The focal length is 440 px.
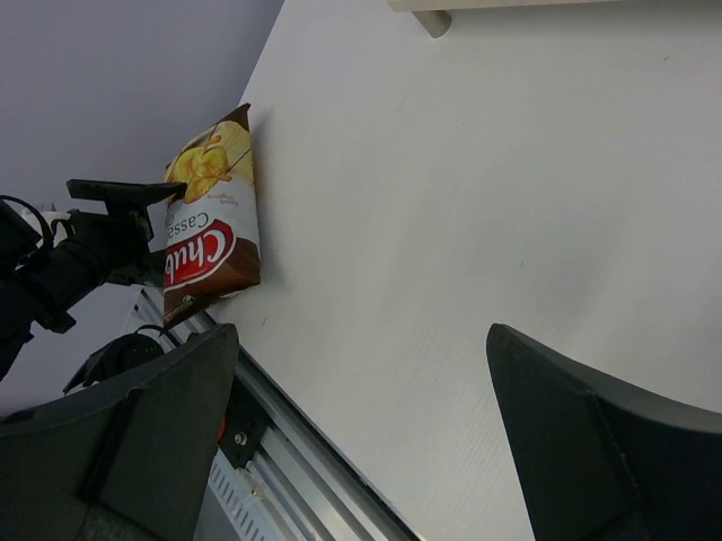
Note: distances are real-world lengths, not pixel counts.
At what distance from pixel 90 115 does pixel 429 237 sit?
515 mm

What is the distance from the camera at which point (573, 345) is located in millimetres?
290

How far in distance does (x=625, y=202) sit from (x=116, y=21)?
645mm

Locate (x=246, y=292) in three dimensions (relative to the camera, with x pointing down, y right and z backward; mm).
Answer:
(21, -146, -543)

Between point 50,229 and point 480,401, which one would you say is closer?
point 480,401

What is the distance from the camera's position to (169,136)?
2.212ft

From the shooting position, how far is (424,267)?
15.01 inches

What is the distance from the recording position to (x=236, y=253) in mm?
485

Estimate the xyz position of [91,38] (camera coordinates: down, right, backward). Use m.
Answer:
(-0.308, -0.356, -0.567)

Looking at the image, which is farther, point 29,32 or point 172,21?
point 172,21

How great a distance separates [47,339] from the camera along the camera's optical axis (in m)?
0.67

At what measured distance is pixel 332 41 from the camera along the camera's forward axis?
0.56 meters

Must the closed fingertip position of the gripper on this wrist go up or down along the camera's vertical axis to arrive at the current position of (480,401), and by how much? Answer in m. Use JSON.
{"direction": "down", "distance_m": 0.073}

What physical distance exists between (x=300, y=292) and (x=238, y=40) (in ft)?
1.49

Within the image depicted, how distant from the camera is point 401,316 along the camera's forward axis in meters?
0.39

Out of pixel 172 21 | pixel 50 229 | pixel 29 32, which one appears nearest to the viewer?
pixel 50 229

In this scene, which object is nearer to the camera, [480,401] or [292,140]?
[480,401]

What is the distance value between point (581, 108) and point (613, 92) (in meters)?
0.02

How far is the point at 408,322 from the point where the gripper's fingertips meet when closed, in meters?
0.23

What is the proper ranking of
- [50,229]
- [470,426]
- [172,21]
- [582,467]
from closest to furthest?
1. [582,467]
2. [470,426]
3. [50,229]
4. [172,21]

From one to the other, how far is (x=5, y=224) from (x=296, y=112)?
1.103 ft

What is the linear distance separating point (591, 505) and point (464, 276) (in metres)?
0.28

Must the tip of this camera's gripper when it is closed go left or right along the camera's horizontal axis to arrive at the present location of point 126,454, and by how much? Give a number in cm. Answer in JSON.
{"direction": "left", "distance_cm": 4.3}

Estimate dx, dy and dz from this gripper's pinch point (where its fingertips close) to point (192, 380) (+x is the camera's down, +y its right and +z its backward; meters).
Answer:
(0.007, -0.042, 0.037)

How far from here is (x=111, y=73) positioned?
594mm

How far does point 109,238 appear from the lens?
49.3cm

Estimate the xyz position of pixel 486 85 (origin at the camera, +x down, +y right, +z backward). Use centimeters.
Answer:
(-16.7, 10.6, -38.6)
